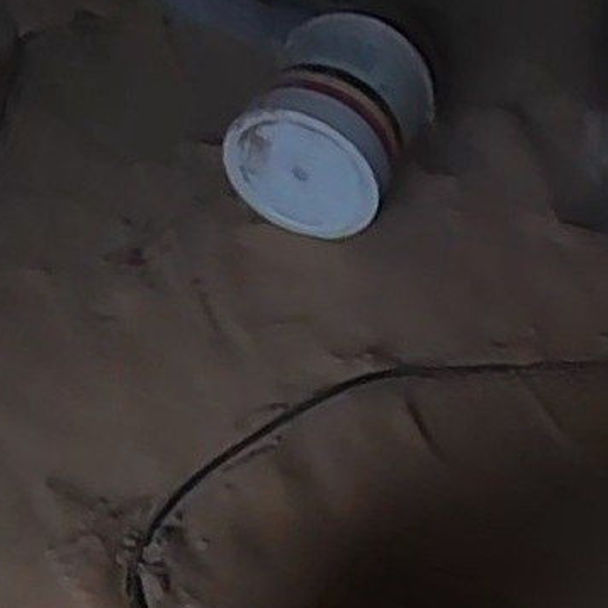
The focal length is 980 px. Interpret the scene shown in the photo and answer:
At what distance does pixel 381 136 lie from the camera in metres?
0.984

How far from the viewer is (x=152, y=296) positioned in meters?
1.011

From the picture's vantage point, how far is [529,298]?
998 millimetres

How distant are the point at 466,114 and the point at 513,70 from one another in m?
0.089

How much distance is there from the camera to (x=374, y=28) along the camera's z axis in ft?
3.373

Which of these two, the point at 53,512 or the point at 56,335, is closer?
the point at 53,512

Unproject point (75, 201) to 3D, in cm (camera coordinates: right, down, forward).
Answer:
(-25.5, -11.5, 110.6)

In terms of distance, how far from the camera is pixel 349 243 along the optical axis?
1047mm

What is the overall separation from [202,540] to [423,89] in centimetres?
54.2

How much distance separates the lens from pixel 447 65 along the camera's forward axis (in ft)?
3.822

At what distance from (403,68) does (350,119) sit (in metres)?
0.129

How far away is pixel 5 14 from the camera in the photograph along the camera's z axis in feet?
4.046

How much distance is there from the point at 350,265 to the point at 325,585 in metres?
0.348

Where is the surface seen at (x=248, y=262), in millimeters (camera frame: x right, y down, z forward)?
(-58, -44, 1044)

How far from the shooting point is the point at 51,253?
41.82 inches

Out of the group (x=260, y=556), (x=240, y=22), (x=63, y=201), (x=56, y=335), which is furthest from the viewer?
(x=240, y=22)

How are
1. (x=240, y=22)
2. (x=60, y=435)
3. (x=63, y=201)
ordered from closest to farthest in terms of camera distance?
(x=60, y=435)
(x=63, y=201)
(x=240, y=22)

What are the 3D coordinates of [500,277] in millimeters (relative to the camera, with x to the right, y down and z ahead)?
(205, -28, 1018)

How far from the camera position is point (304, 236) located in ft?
3.528

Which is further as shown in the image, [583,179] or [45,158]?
[45,158]

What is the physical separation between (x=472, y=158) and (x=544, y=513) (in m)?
0.434

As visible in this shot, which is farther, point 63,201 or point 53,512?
point 63,201

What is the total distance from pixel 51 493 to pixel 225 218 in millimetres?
363
